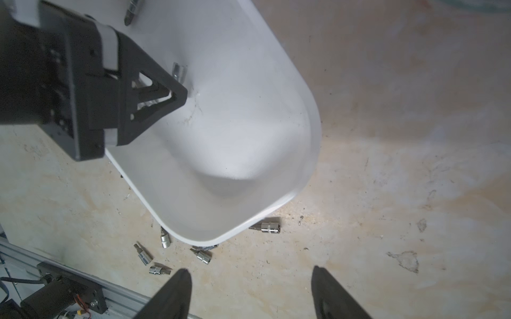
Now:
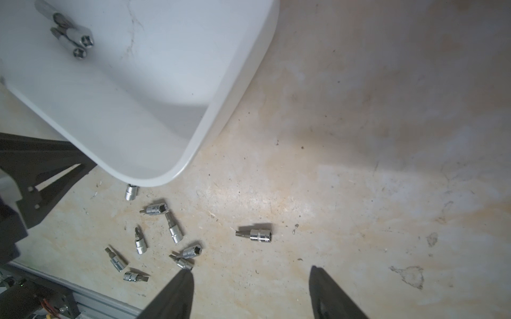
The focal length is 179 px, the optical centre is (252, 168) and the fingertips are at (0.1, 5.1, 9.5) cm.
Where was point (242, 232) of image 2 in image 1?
[254, 225]
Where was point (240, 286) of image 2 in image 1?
[253, 276]
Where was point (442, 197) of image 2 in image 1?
[426, 186]
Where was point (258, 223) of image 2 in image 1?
[268, 217]
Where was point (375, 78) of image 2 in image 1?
[360, 90]
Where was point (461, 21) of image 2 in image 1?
[424, 43]
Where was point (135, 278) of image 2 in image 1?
[159, 271]
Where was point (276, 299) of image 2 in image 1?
[286, 288]
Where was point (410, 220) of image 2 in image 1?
[400, 208]
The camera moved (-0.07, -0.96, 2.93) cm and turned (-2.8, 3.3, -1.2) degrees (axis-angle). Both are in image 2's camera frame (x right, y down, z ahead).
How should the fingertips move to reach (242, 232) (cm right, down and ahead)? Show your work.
In image 1: (254, 225)
Lens distortion: small
With the camera's turn undone = (254, 225) rotated by (2.8, -3.3, 1.2) degrees = (243, 215)
Disparity in y = 215 - 232 = -17 px
Pixels from centre = 215 - 168 = 47 px
Depth = (focal length * move down - pixels from centre * move ahead) / disparity = (179 * (-0.96) - 47 * 2.93) / (-17) = (-171.84 - 137.71) / (-17) = -309.55 / (-17) = 18.2 cm
Right of the camera: about -1.0 cm
Down from the camera: about 6.0 cm
From the fingertips = (right, down, depth) - fingertips = (-1.0, 6.0, 18.2) - (0.1, 5.1, 9.5) = (-1.1, 0.9, 8.7) cm
If I closed now, would that point be between the fingertips? no
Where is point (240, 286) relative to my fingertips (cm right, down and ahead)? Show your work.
In image 1: (253, 276)
Lens distortion: small
With the camera's turn undone = (253, 276) rotated by (2.8, -3.3, 1.2) degrees = (241, 264)
Disparity in y = 264 - 286 = -22 px
Pixels from centre = 264 - 168 = 96 px
Depth = (focal length * move down - pixels from centre * move ahead) / disparity = (179 * (-0.96) - 96 * 2.93) / (-22) = (-171.84 - 281.28) / (-22) = -453.12 / (-22) = 20.6 cm
Right of the camera: about -1.3 cm
Down from the camera: about 12.6 cm
From the fingertips = (right, down, depth) - fingertips = (-1.3, 12.6, 20.6) - (0.1, 5.1, 9.5) = (-1.4, 7.5, 11.1) cm
If I closed now, would that point be between the fingertips? no
